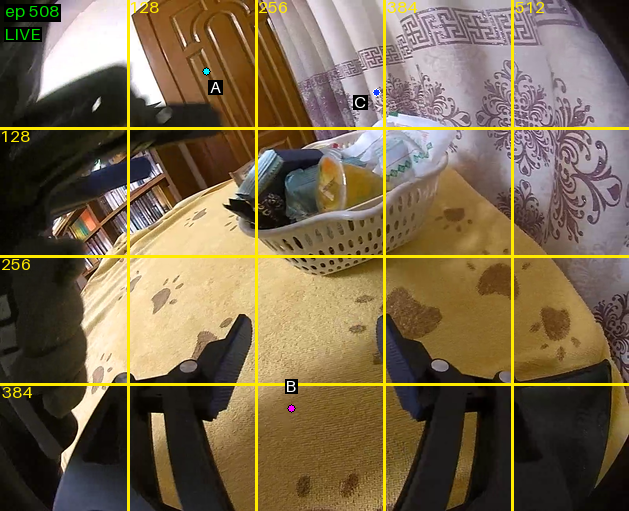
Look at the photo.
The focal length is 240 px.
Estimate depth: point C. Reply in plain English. Close to 0.434 m.
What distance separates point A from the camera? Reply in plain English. Maybe 0.984 m.
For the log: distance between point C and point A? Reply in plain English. I'd say 1.167 m.
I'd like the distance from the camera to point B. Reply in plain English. About 0.125 m.
